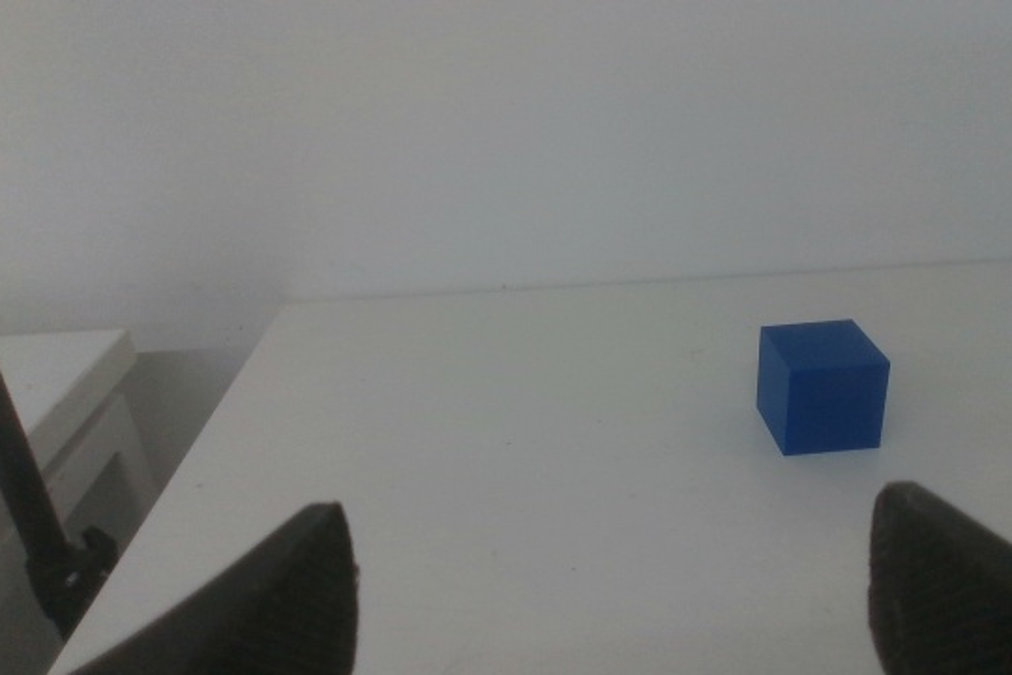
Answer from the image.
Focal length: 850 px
Would you mind estimating how wide the blue cube is? 6.8 centimetres
